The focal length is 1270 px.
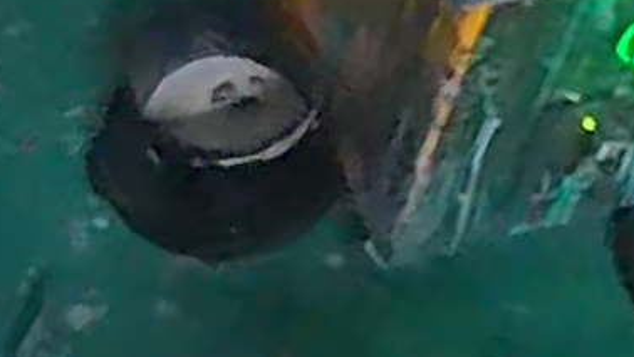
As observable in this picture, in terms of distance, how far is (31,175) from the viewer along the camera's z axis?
0.607 meters

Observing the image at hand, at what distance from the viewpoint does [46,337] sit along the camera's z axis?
0.568 m

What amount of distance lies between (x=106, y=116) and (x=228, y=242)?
0.090 meters

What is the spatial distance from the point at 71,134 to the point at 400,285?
0.577 feet

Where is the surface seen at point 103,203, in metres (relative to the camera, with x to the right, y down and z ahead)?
(-0.103, 0.012, 0.610)

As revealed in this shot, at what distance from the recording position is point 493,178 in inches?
21.33

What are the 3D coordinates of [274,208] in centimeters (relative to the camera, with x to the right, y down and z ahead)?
(-2.1, 1.5, 61.9)

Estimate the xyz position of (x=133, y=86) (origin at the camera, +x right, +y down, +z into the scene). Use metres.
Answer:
(-0.093, -0.047, 0.642)

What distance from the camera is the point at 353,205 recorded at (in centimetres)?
61.8

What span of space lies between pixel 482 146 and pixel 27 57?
0.250 m

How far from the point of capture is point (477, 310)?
0.623 m

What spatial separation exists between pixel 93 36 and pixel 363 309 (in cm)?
19.5

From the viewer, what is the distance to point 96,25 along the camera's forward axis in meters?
0.651

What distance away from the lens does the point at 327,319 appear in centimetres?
61.2

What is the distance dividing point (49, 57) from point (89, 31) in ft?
0.086

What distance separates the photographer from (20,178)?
605mm

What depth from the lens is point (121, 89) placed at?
0.639 metres
